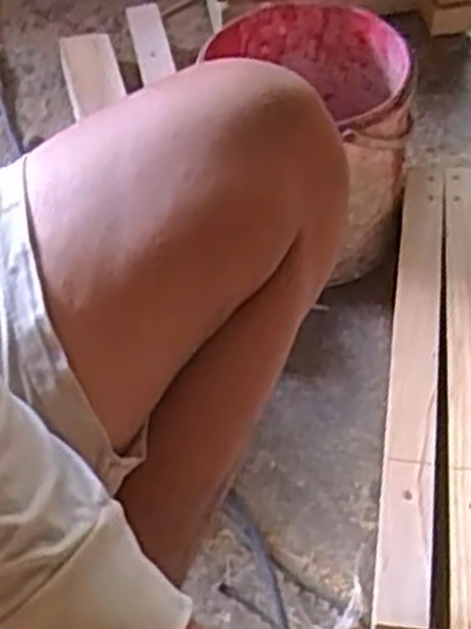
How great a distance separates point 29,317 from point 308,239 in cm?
14.8

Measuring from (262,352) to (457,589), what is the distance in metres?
0.260

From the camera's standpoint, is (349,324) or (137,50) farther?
(137,50)

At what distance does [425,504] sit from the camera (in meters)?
0.642

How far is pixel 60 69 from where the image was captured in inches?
42.76

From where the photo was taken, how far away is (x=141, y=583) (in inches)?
14.49

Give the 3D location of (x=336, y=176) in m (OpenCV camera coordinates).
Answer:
(0.055, -0.076, 0.499)

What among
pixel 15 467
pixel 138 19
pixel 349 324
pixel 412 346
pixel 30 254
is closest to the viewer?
pixel 15 467

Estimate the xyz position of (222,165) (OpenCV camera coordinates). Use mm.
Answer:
(-6, -72, 439)

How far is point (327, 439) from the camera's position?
75.4 centimetres

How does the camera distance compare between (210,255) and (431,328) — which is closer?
(210,255)

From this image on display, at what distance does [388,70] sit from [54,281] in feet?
1.646

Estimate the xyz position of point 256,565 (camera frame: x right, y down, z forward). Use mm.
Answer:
(16, 185, 691)

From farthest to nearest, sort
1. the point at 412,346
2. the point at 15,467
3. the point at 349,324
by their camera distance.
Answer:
the point at 349,324
the point at 412,346
the point at 15,467

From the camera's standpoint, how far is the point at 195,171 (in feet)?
1.422

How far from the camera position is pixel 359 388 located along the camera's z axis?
0.779 m

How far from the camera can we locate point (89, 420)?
411 mm

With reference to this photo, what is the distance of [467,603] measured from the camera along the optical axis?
604 millimetres

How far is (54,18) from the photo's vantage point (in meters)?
1.128

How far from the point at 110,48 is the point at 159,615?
0.842 metres

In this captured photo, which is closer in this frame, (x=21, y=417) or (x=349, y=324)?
(x=21, y=417)

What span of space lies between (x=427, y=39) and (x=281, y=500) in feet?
2.031

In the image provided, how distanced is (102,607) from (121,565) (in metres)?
0.018
